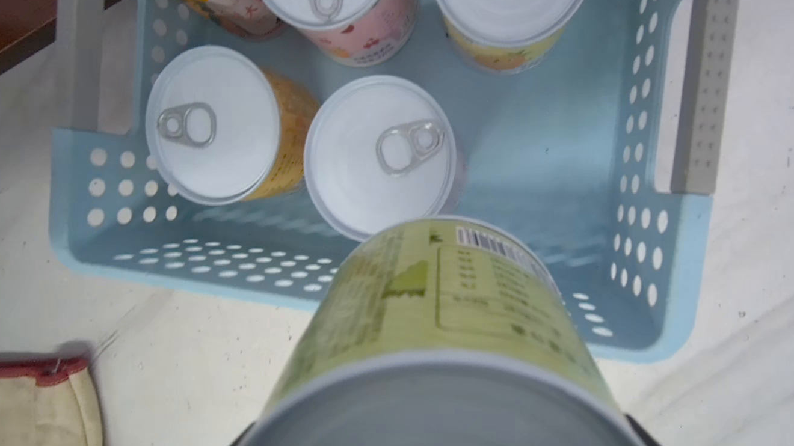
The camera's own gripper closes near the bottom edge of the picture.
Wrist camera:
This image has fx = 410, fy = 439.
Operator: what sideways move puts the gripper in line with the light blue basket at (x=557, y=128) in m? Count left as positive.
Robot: -0.070
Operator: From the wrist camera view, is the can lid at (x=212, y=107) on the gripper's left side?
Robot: Yes.
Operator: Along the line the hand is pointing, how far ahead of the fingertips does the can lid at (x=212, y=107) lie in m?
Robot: 0.147
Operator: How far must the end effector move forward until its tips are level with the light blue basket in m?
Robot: 0.175
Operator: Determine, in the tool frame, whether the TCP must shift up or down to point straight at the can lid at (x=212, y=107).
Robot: up
